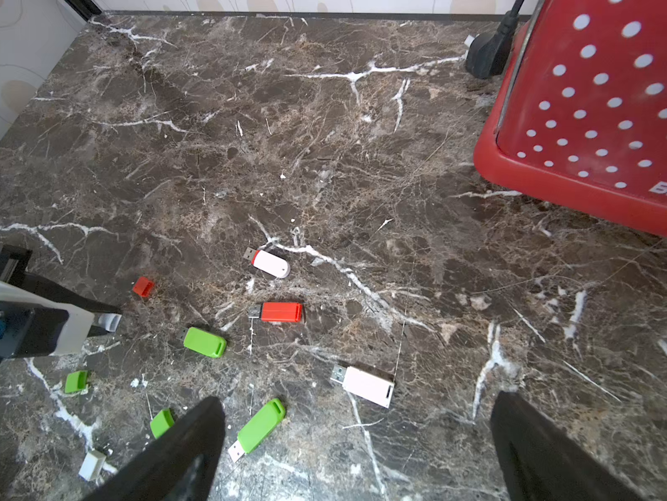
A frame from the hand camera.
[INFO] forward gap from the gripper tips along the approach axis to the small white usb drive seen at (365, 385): 98 mm
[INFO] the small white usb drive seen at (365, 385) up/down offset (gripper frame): 109 mm down
